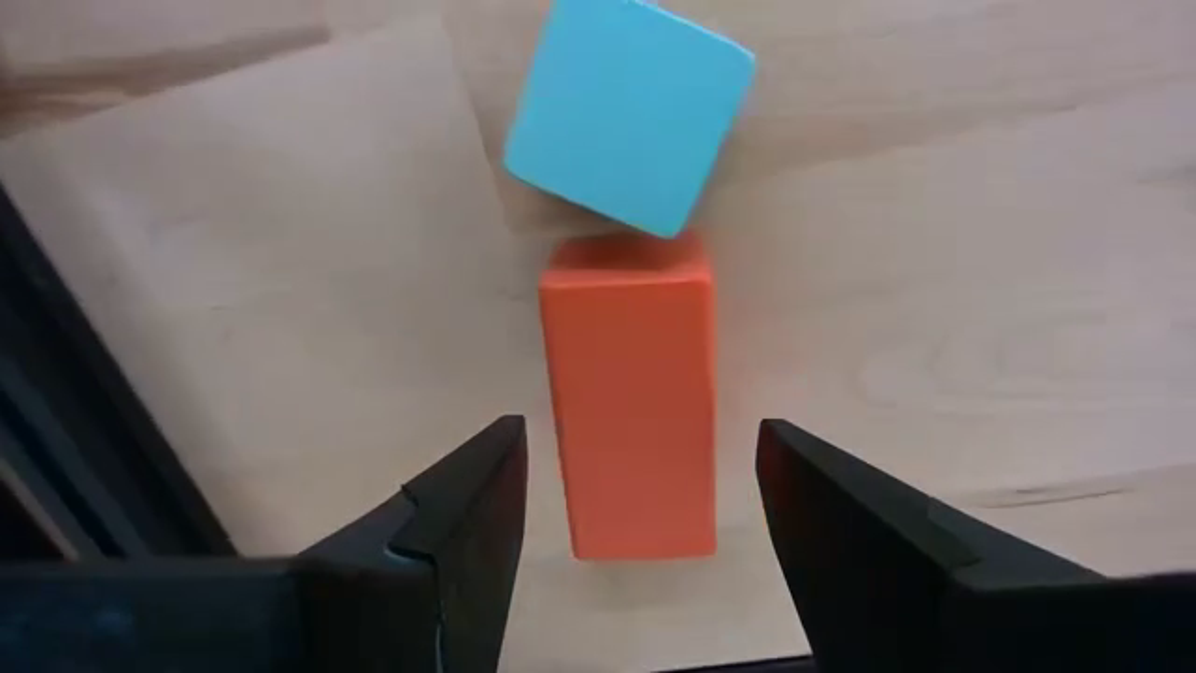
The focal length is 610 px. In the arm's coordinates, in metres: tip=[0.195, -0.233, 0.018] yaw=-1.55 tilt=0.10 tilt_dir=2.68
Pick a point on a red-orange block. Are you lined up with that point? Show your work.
Red-orange block: at (625, 281)
Going straight down, the gripper lands at: (657, 437)
Error right in the image ≈ -0.006 m
Error up in the image ≈ 0.031 m
Image right, in the arm's axes = (cos(yaw), sin(yaw)) = (cos(-1.55), sin(-1.55)) = (0.021, -1.000)
Image up, in the arm's axes = (-sin(yaw), cos(yaw)) = (1.000, 0.021)
Move = error right × image right + error up × image up = -0.006 × (0.021, -1.000) + 0.031 × (1.000, 0.021) = (0.031, 0.007) m
Target = tip + move = (0.195, -0.233) + (0.031, 0.007) = (0.226, -0.226) m
Length of the move = √(0.031² + 0.007²) = 0.032 m
Lined up (within 0.02 m)? 0.032 ≥ 0.02, so no
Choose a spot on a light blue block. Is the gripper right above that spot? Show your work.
Light blue block: at (638, 83)
Going straight down, the gripper lands at: (657, 437)
Error right in the image ≈ -0.005 m
Error up in the image ≈ 0.061 m
Image right, in the arm's axes = (cos(yaw), sin(yaw)) = (cos(-1.55), sin(-1.55)) = (0.021, -1.000)
Image up, in the arm's axes = (-sin(yaw), cos(yaw)) = (1.000, 0.021)
Move = error right × image right + error up × image up = -0.005 × (0.021, -1.000) + 0.061 × (1.000, 0.021) = (0.061, 0.006) m
Target = tip + move = (0.195, -0.233) + (0.061, 0.006) = (0.256, -0.227) m
Length of the move = √(0.061² + 0.006²) = 0.061 m
Lined up (within 0.02 m)? 0.061 ≥ 0.02, so no
